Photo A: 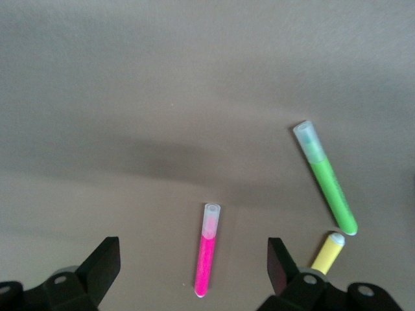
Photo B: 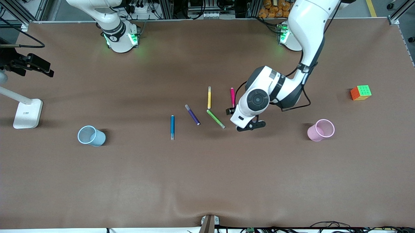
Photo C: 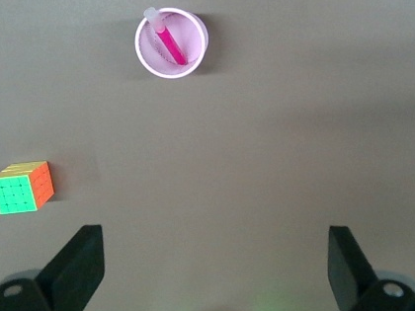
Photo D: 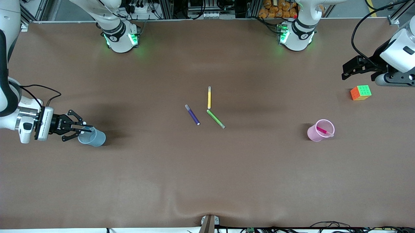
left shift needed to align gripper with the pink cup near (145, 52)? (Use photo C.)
Yep.
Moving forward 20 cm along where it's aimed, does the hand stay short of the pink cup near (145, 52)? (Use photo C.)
Yep.
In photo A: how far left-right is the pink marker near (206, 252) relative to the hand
Best guess: 0.6 cm right.
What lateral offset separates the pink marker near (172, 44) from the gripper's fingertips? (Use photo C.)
Approximately 8.4 cm left.
